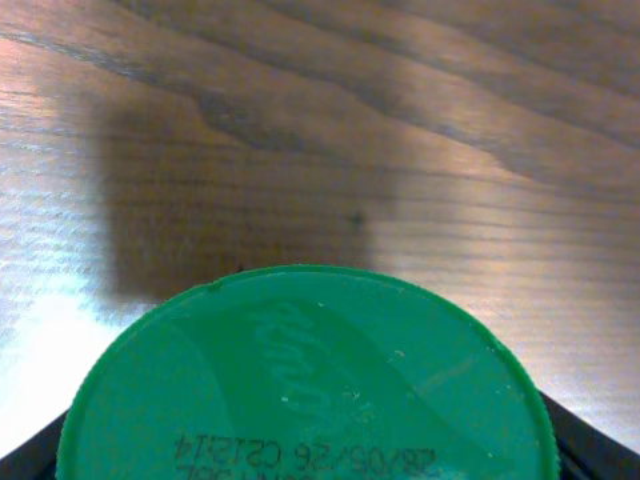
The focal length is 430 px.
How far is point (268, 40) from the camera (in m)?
0.115
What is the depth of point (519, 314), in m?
0.154
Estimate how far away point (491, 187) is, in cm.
14.1
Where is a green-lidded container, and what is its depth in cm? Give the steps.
Pixel: (306, 372)
Edge pixels: (90, 372), (524, 372)
Size in the image = 524 - 90 = 434 px
Physical size ~ 6.3 cm
Distance from the camera = focal length * physical size / size in the image = 430 * 6.3 / 434 = 6.2 cm
